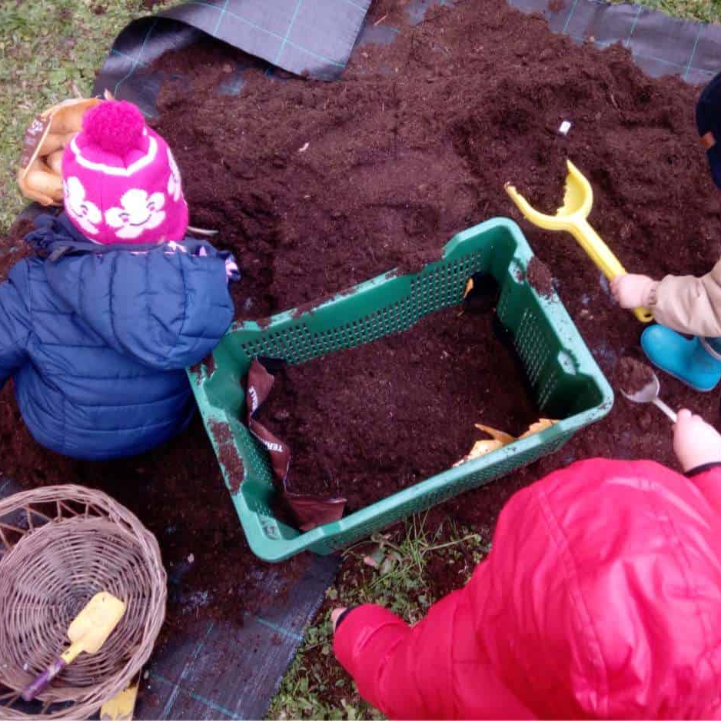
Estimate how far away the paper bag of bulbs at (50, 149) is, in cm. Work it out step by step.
Edge pixels: (82, 97), (30, 201)
Real size ~ 33.2 cm
Size in the image = sqrt((82 - 30)**2 + (201 - 97)**2) = 116 px
Focal length ~ 580 px
Distance from the camera = focal length * real size / size in the image = 580 * 33.2 / 116 = 166.0 cm
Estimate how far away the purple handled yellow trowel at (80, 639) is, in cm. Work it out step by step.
Edge pixels: (111, 593), (30, 700)
Real size ~ 31.9 cm
Size in the image = sqrt((111 - 30)**2 + (700 - 593)**2) = 134 px
Distance from the camera = focal length * real size / size in the image = 580 * 31.9 / 134 = 138.1 cm
